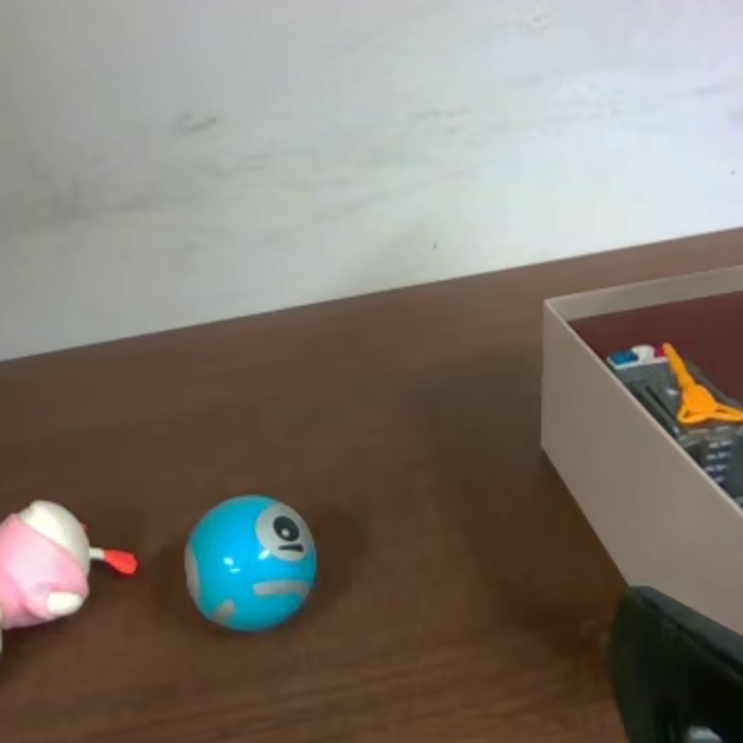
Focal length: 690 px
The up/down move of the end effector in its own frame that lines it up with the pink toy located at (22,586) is 15.4 cm down.
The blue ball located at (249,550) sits 19.7 cm from the gripper's fingertips.
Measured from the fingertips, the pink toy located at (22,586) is 26.3 cm away.
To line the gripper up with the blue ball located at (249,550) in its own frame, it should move 1.5 cm to the left and 11.7 cm down.
